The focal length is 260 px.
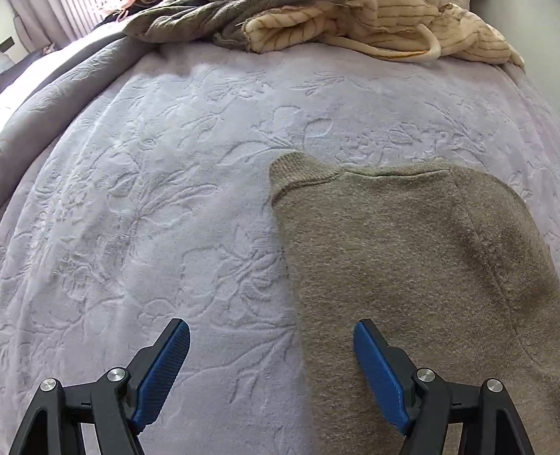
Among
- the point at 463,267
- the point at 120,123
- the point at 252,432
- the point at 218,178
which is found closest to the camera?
the point at 252,432

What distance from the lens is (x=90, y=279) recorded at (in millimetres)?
171

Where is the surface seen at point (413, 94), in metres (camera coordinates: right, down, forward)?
(0.154, -0.156, 0.243)

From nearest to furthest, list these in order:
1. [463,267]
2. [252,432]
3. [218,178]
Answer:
[252,432], [463,267], [218,178]

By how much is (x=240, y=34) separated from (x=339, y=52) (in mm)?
134

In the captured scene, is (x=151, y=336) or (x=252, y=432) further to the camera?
(x=151, y=336)

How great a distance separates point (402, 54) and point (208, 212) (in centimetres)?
34.0

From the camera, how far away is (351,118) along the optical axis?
0.733 ft

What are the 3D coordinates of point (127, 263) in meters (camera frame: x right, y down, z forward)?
(-0.120, 0.026, 0.178)

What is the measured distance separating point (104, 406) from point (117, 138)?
0.930 ft

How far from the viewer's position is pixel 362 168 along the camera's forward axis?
0.197 meters

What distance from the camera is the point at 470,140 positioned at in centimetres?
21.8

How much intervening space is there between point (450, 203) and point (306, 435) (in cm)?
19.1

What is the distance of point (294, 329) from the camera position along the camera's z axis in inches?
6.10

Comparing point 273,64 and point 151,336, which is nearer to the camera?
point 151,336

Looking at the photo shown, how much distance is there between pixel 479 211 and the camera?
159mm

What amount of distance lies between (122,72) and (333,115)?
393 millimetres

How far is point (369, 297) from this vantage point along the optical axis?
0.475ft

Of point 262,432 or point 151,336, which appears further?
point 151,336

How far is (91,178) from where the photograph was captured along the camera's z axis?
0.219 metres

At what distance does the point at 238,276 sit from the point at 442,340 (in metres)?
0.140

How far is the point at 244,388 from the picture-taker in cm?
13.8

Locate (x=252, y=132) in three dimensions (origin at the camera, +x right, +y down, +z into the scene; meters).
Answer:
(-0.025, -0.087, 0.225)
